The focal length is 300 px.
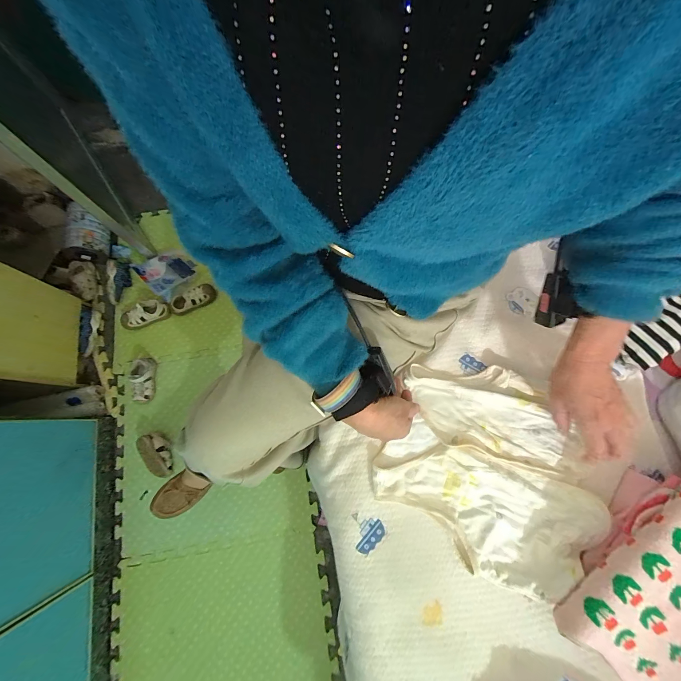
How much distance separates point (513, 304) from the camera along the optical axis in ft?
1.619

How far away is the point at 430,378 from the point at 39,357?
3.359 ft

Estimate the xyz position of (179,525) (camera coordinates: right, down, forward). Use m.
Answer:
(-0.458, 0.525, 0.862)

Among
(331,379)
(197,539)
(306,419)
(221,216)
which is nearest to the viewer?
(221,216)

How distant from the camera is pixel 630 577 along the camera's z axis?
13.19 inches

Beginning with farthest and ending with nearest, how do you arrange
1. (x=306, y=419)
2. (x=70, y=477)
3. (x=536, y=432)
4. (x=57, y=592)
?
(x=70, y=477)
(x=57, y=592)
(x=536, y=432)
(x=306, y=419)

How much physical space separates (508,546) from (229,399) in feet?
1.346

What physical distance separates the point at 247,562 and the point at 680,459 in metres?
0.949

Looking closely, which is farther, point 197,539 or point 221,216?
point 197,539

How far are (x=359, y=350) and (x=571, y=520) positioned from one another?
1.208 feet

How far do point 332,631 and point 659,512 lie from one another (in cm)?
81.8

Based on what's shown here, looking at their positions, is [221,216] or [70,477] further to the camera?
[70,477]

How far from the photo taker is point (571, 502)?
0.415 m

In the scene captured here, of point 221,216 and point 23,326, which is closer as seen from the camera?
point 221,216

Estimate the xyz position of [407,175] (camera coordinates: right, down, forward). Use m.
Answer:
(0.041, -0.101, 0.182)

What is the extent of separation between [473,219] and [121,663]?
1.189 metres

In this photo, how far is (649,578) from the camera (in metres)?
0.331

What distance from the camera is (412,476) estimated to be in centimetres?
43.5

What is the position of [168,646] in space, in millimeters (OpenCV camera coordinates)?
(-424, 752, 750)

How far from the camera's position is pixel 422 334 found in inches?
15.57

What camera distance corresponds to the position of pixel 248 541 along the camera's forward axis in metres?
0.849

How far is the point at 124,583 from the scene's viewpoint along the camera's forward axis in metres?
0.799

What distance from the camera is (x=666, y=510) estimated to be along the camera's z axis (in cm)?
34.6
